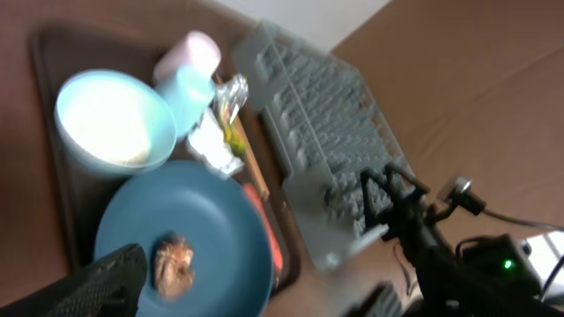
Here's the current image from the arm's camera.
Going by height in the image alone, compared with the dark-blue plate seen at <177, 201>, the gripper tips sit lower.
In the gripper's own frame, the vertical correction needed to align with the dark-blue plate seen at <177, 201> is 129 mm down.
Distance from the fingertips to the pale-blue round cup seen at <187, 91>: 297 mm.
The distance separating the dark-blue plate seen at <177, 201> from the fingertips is 287 mm.
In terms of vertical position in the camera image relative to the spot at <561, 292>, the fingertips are further up.
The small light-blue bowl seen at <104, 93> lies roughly 335 mm from the fingertips.
